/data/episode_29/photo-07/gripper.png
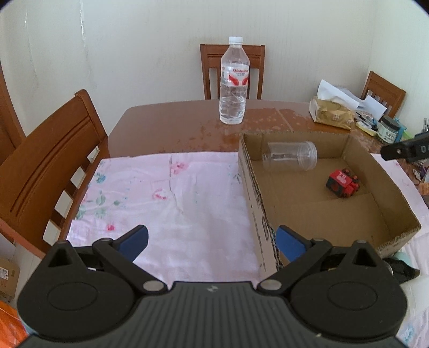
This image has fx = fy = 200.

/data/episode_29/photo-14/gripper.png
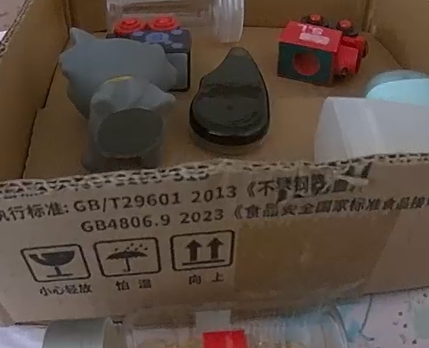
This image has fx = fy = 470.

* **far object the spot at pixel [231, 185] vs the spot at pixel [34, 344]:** spot at pixel [34, 344]
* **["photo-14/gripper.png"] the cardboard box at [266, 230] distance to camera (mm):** 141
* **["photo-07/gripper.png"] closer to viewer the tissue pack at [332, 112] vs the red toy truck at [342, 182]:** red toy truck
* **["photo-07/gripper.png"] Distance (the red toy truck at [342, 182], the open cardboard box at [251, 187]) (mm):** 165
